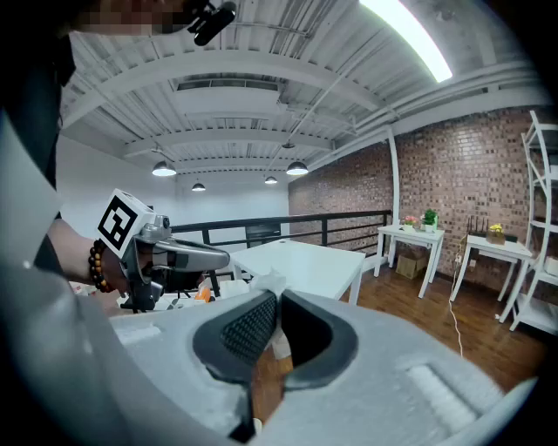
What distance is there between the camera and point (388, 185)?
81.56 inches

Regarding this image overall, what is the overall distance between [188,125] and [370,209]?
169.91 inches

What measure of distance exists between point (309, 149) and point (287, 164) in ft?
3.85

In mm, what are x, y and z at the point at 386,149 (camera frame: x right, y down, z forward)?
(2048, -1465, 1940)

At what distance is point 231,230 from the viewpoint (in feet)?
18.98

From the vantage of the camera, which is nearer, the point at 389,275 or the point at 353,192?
the point at 389,275

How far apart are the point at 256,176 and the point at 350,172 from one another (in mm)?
4264

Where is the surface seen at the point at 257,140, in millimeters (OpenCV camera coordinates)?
(-533, -1942, 2714)

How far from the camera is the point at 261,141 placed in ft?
9.13

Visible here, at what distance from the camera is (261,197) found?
614.0 centimetres

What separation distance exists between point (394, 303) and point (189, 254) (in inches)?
76.05

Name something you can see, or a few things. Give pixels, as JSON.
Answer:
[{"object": "small crumpled white tissue", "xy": [268, 281]}]

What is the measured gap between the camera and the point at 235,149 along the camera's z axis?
367.5 centimetres

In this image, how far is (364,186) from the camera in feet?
8.56

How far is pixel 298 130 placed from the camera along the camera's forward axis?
285.4 cm

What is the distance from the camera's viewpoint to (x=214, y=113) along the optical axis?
1.56 m

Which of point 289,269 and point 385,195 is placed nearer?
point 289,269

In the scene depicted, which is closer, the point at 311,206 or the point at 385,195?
the point at 385,195
